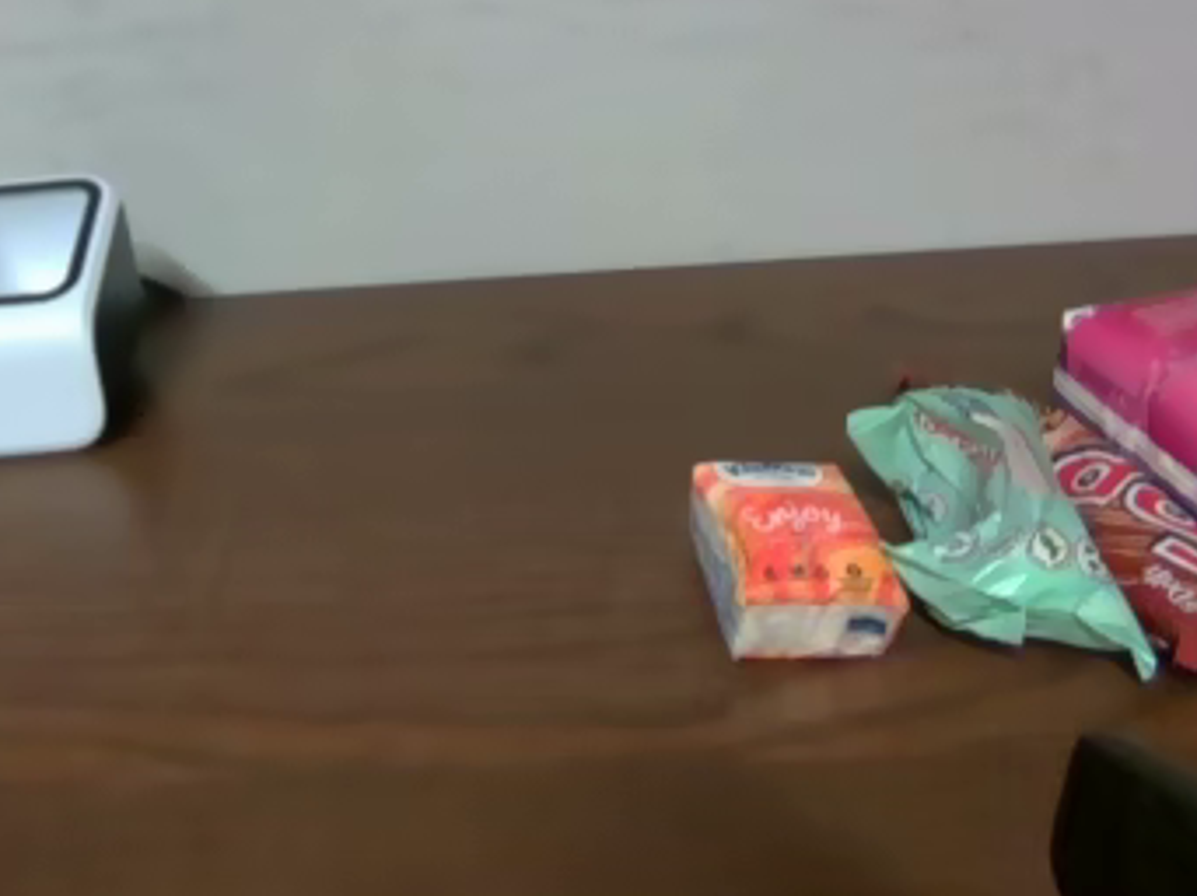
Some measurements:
Operator: what sideways direction should the green packet located at (1006, 575) move in to be centred in the image horizontally?
Robot: Left.
Operator: Across the image, toward the green packet located at (1006, 575), which way does the orange packet located at (810, 603) need to go? Left or right?
Robot: Right.
Operator: Is the orange packet located at (810, 603) narrower than a width of 2 centimeters?
Robot: No.
